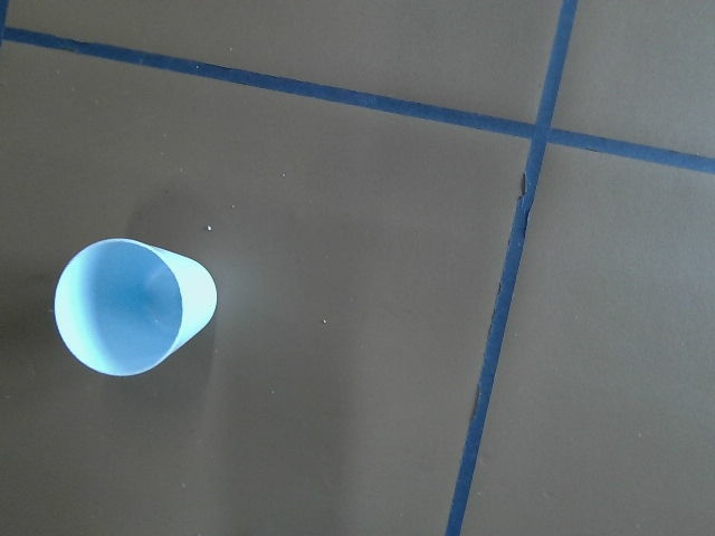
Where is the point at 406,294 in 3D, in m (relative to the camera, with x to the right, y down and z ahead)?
(0.033, 0.020, 0.362)

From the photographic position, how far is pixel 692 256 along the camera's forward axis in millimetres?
348

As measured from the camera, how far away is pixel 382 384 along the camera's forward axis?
36.5 cm

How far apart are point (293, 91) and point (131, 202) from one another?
142 mm

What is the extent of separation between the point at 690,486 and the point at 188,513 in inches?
13.98

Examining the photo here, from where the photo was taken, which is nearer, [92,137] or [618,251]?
[618,251]

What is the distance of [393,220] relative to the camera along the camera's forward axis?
0.36 m

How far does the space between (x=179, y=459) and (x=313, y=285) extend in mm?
162

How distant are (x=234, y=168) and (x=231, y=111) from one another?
0.04 metres

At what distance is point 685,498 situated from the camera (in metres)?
0.35

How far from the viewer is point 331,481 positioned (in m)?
0.37

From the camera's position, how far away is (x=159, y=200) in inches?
14.67

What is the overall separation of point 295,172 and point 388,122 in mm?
74

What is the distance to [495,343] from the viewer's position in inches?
14.14

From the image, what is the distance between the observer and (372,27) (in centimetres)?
35.8

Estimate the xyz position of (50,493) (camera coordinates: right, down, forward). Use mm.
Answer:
(-230, 170, 384)

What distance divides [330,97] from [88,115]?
176 mm

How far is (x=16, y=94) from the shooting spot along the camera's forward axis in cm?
37.7

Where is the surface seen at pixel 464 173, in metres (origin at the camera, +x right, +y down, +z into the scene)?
(0.073, -0.064, 0.357)
